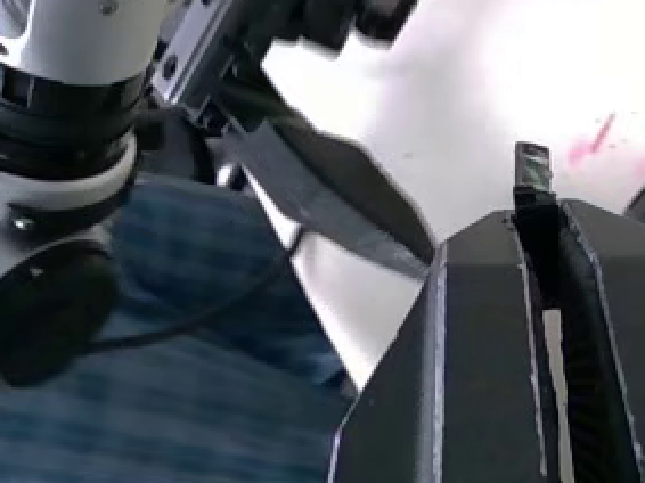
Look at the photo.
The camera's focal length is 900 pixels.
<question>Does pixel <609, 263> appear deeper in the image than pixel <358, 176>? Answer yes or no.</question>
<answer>No</answer>
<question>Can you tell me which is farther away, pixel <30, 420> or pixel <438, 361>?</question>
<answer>Pixel <30, 420></answer>
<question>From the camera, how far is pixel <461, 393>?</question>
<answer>Around 64 mm</answer>
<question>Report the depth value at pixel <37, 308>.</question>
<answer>Around 324 mm</answer>
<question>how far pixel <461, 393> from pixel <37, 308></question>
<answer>Around 282 mm</answer>
